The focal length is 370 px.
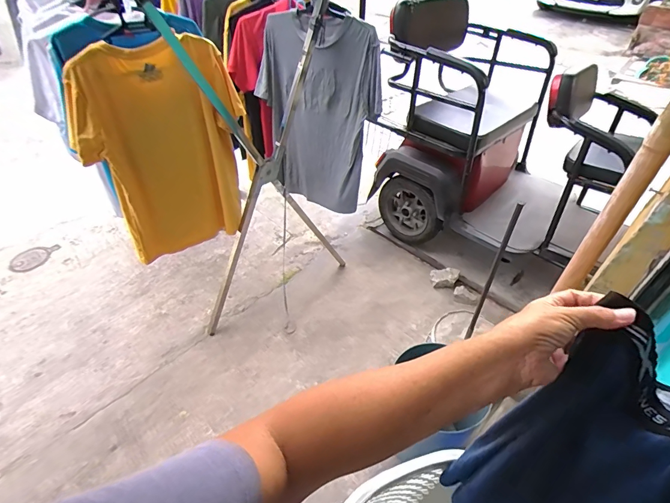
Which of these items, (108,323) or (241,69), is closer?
(241,69)

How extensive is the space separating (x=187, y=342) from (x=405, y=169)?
135.1 centimetres

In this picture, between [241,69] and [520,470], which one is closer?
[520,470]

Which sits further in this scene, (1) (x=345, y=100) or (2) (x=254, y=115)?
(2) (x=254, y=115)

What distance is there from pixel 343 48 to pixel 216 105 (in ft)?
1.446

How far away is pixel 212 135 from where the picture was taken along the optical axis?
1.140m

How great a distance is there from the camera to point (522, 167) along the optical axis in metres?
2.255

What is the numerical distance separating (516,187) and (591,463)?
196.7cm

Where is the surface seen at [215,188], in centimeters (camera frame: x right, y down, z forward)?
(-42.6, -22.2, 129.9)

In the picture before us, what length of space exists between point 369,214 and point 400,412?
2.034 metres

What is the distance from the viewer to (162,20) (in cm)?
84.5

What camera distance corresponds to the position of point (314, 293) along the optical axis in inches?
72.04

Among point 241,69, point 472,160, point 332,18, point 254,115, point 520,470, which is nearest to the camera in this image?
point 520,470

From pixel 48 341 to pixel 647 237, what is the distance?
2392 millimetres

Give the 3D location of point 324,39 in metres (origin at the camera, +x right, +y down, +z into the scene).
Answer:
(-0.033, -0.652, 1.125)

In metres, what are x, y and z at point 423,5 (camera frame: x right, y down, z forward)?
(0.388, -1.081, 1.610)

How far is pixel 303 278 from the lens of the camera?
1928 millimetres

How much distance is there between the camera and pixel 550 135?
6.953ft

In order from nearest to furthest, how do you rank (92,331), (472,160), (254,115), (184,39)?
(184,39), (254,115), (472,160), (92,331)

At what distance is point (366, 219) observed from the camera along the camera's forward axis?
2.304 meters

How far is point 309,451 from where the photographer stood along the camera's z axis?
0.294 metres

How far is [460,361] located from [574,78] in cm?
156.0

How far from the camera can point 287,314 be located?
1774 millimetres
